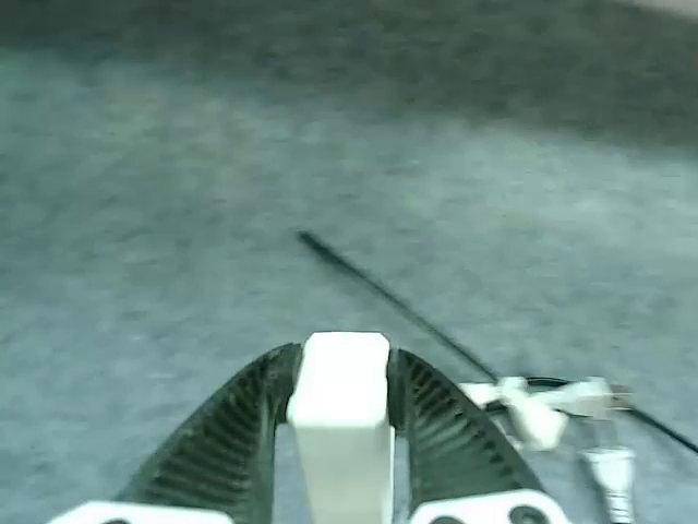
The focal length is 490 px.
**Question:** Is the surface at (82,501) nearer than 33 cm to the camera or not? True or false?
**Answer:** True.

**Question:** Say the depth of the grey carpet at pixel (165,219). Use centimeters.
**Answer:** 25.6 cm.

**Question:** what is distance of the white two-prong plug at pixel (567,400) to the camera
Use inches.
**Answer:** 11.0 in.

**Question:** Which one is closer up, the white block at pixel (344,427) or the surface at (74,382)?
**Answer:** The white block at pixel (344,427).

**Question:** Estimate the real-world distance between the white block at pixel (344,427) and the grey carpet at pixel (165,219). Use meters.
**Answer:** 0.184 m.

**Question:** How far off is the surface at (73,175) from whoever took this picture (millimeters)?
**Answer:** 251 mm.

